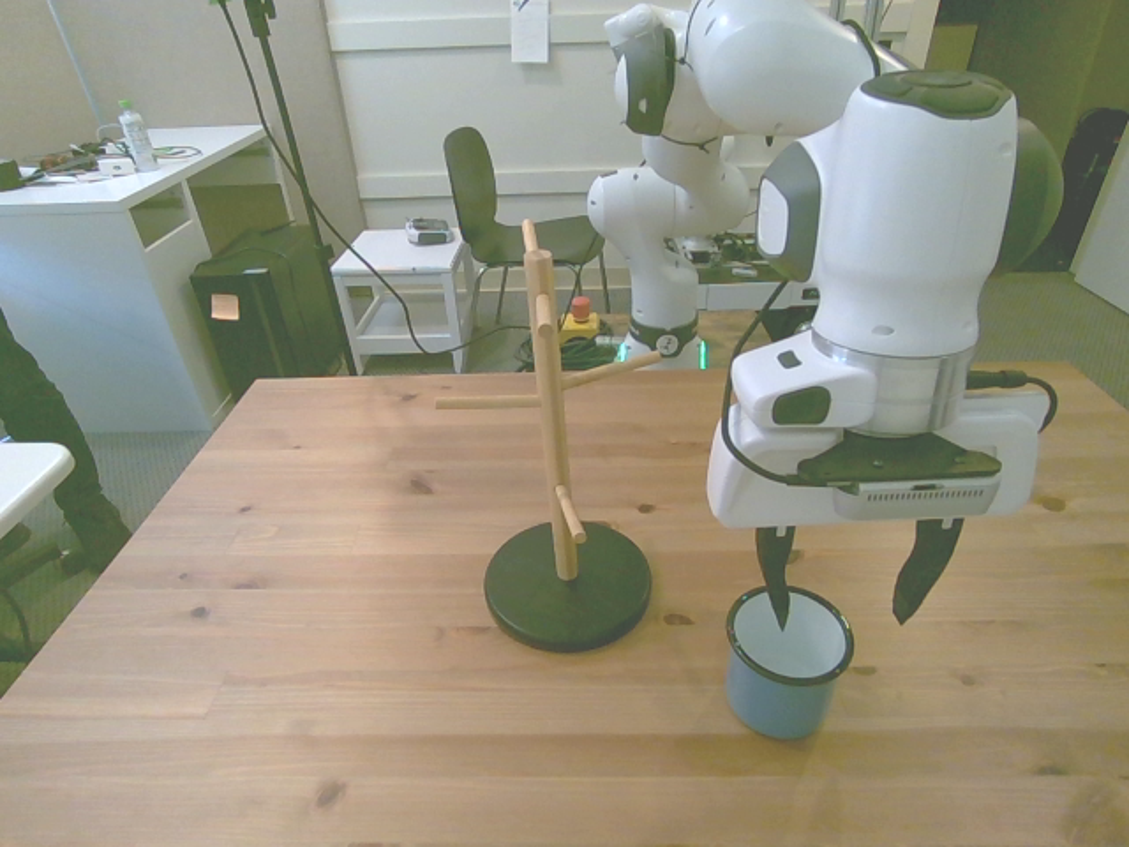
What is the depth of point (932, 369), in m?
0.361
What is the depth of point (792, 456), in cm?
41.9
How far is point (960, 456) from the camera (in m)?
0.417
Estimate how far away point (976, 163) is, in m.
0.316
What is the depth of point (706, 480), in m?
0.452
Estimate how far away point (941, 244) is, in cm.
33.1
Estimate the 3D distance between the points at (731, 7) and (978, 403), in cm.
38.4
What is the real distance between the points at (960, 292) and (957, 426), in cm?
9.5
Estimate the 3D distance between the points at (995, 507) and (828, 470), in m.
0.112
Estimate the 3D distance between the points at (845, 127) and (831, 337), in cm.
11.0
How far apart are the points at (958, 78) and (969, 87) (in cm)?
1.9
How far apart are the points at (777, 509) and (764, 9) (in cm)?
40.3
